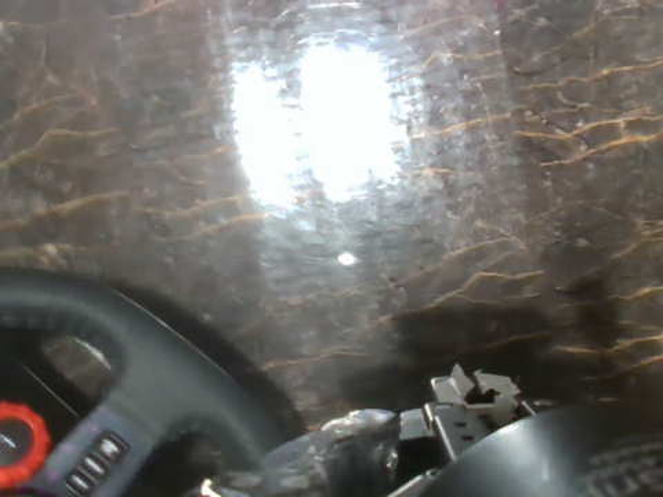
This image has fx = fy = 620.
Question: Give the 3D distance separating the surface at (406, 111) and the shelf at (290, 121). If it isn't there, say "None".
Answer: None

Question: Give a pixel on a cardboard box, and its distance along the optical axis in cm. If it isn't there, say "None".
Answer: None

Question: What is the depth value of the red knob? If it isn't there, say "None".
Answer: 28.9 cm

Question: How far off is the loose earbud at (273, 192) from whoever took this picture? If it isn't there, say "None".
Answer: None

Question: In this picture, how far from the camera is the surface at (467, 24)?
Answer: 40.6 cm

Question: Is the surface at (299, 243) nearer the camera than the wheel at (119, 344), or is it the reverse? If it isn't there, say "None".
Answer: the wheel at (119, 344)

